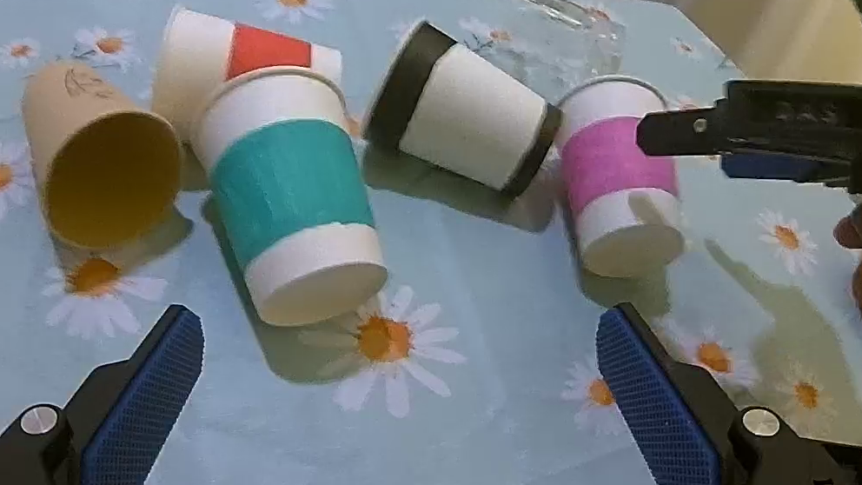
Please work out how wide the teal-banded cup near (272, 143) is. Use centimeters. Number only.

5.9

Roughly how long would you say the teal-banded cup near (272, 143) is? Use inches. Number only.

4.2

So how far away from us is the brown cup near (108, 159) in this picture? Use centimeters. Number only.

21.7

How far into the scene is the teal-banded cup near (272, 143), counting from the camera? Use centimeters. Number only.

20.5

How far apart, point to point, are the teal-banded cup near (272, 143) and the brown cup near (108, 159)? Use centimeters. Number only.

8.4

